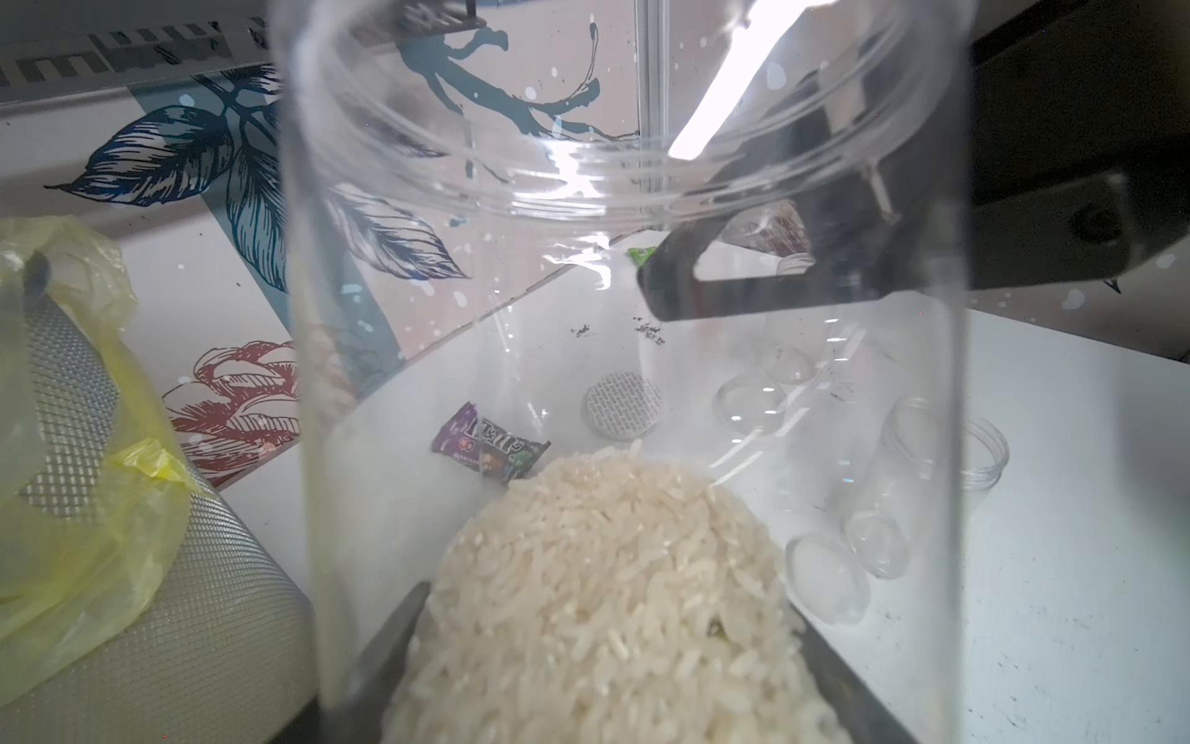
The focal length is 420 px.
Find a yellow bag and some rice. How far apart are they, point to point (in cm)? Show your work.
Yellow bag: pixel (101, 566), depth ≈ 14.8 cm
Rice: pixel (609, 621), depth ≈ 6.5 cm
Offset across the image ≈ 18.0 cm
Depth offset = 14.8 - 6.5 = 8.3 cm
Total distance = √(offset across the image² + depth offset²) = √(18.0² + 8.3²) = 19.8 cm
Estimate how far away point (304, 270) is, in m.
0.340
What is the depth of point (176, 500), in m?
0.175
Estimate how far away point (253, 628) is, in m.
0.250
